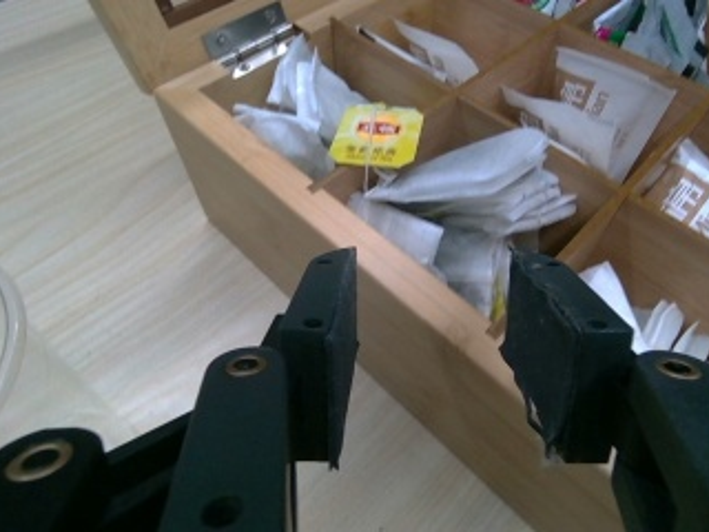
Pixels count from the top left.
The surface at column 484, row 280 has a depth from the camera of 151 millimeters.
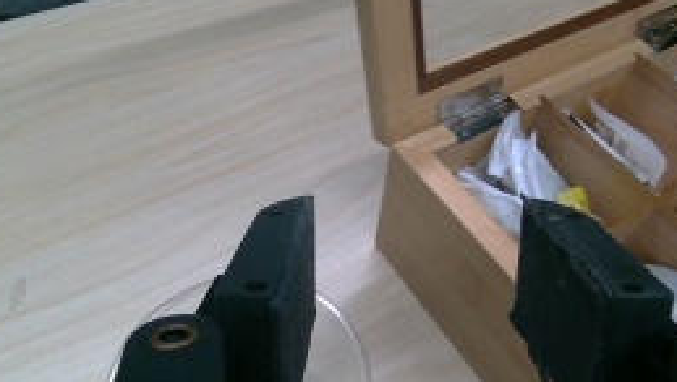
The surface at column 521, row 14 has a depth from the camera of 261 millimeters.
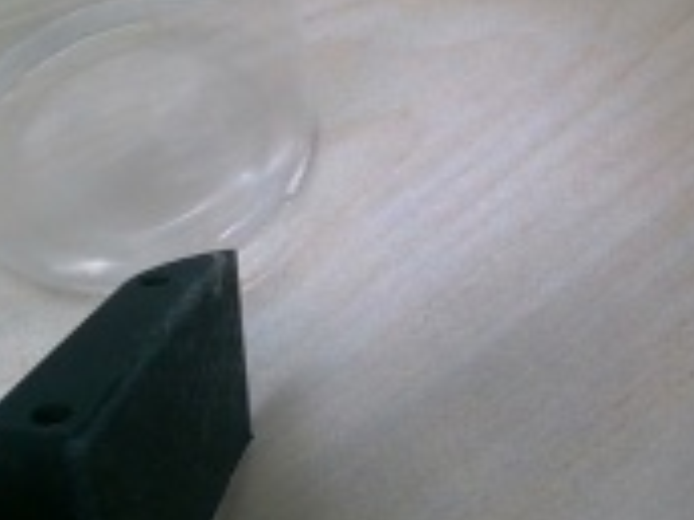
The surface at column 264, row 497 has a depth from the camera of 103 millimeters.
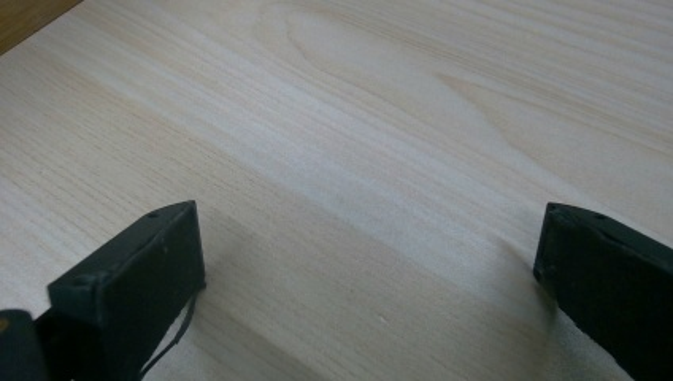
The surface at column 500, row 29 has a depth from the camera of 143 millimeters.
